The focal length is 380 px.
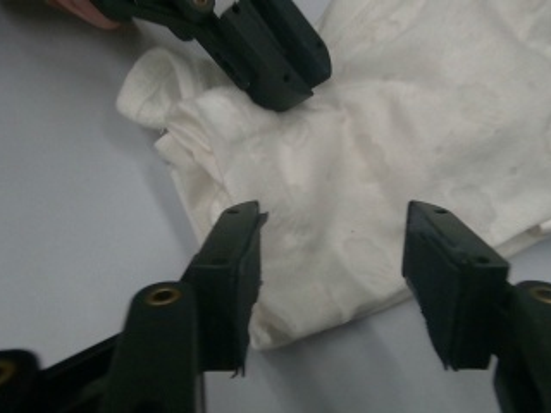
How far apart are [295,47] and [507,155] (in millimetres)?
93

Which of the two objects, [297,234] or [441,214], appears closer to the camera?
[441,214]

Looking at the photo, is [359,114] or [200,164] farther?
[359,114]

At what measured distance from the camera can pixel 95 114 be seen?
0.163m

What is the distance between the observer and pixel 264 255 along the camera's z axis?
0.103 meters

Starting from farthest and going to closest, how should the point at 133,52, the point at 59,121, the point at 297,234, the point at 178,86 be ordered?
the point at 133,52, the point at 59,121, the point at 178,86, the point at 297,234

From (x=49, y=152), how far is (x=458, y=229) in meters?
0.151

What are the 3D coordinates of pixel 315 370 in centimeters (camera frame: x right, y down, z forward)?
(1.2, 4.8, 10.9)

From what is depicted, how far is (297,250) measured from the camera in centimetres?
10.8

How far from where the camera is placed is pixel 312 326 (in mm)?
112

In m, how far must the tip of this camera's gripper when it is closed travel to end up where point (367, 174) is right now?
0.035

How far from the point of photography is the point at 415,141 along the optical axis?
0.142 meters

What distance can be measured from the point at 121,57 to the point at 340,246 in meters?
0.142

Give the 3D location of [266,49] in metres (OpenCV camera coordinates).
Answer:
(-0.003, -0.054, 0.128)

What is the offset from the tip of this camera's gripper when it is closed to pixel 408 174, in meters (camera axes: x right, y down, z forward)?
(0.030, -0.018, 0.017)

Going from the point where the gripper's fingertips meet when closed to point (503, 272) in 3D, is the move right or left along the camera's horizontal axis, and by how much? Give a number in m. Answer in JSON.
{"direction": "right", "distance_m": 0.022}

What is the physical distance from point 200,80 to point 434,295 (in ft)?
0.348

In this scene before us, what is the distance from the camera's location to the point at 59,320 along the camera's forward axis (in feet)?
0.385

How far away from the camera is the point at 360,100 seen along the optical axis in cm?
15.3

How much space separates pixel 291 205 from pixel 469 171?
0.070 m

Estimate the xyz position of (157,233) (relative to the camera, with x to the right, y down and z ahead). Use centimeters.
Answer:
(-4.1, 0.9, 13.4)

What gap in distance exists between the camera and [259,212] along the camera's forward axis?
9.8cm

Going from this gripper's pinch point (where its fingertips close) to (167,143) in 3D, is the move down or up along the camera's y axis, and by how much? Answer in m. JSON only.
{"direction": "up", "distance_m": 0.027}

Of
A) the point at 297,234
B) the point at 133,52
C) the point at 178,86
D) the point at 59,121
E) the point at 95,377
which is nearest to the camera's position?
the point at 95,377

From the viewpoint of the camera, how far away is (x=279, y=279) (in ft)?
0.334

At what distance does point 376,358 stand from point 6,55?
0.206 meters
